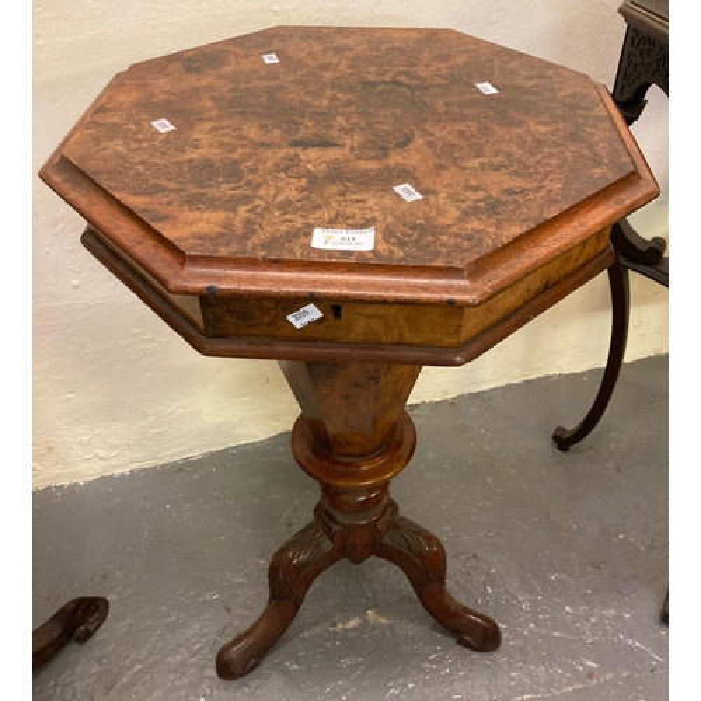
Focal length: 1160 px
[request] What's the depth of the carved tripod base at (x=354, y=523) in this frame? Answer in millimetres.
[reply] 1344 millimetres
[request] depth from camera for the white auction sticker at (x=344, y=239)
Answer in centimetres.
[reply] 100.2 centimetres
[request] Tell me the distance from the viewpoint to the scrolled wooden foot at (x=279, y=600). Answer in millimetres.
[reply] 1400 millimetres
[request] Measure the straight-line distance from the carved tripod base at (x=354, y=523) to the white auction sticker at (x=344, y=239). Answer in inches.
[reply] 17.9 inches
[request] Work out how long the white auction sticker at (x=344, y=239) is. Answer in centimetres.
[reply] 5.3 centimetres
